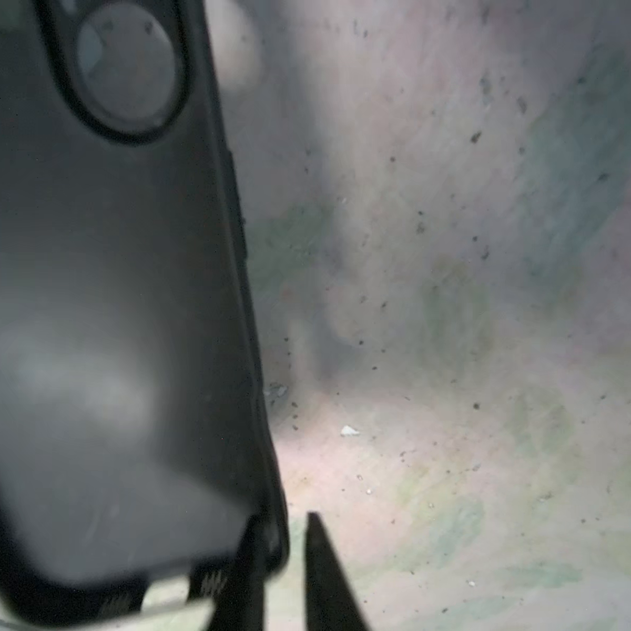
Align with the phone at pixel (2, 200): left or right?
Left.
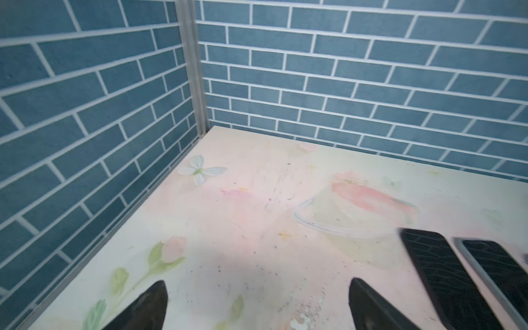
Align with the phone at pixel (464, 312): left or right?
Right.
